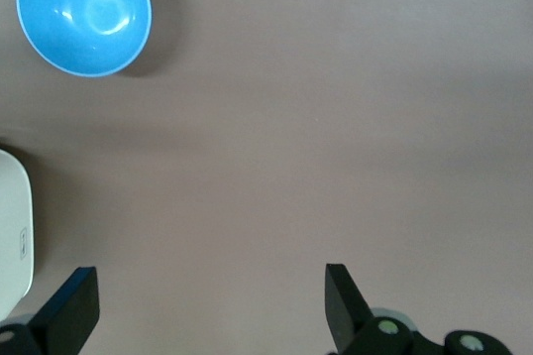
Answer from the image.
Aiming the tool tip at the blue bowl @ (x=83, y=4) without moving forward requires 6.5 in left and 6.9 in up.
For the fingertips to be even with the blue bowl @ (x=83, y=4), the arm must advance 11.1 in.
